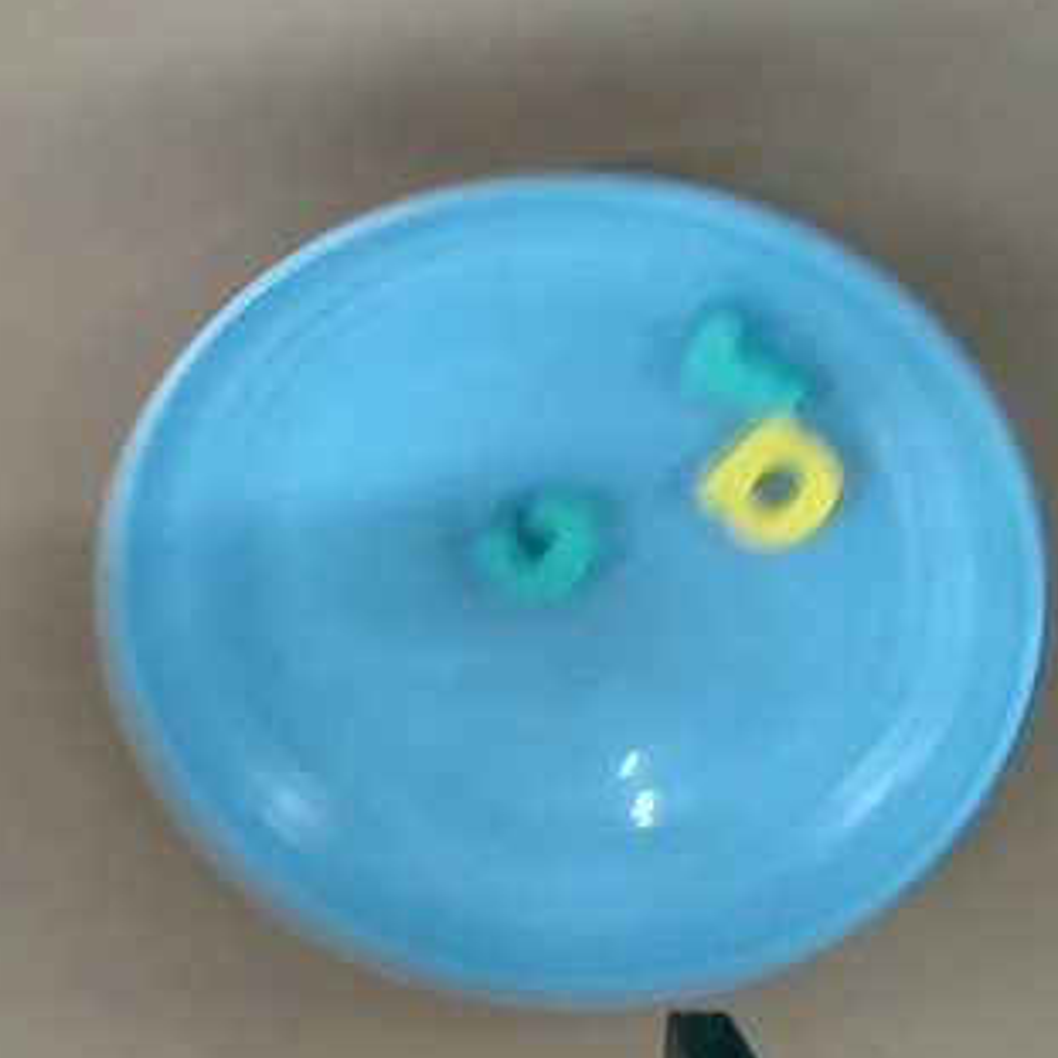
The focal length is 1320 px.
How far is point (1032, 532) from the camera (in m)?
0.252
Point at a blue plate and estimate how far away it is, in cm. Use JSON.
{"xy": [355, 733], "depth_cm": 31.7}
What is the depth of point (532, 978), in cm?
32.0
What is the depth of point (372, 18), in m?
0.254
